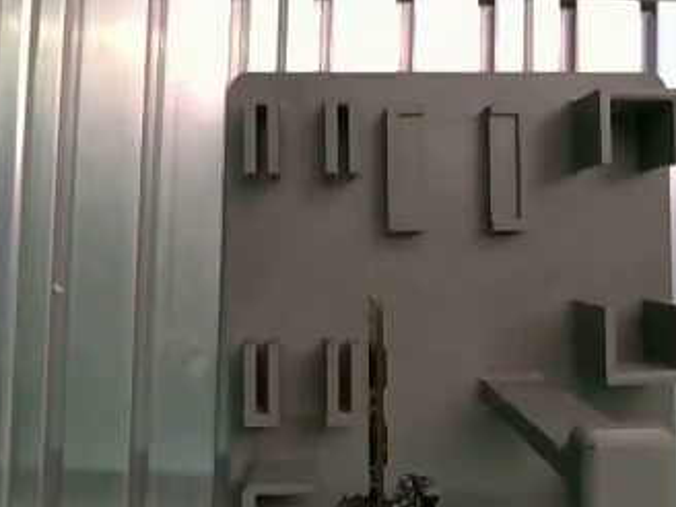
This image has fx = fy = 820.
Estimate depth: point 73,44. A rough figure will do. I'd say 38cm.
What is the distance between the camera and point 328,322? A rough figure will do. Close to 38cm.
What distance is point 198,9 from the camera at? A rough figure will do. 38cm or so.
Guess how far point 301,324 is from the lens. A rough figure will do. 38cm from the camera.
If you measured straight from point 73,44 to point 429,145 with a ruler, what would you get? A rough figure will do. Straight line: 18cm.
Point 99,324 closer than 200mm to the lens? No.
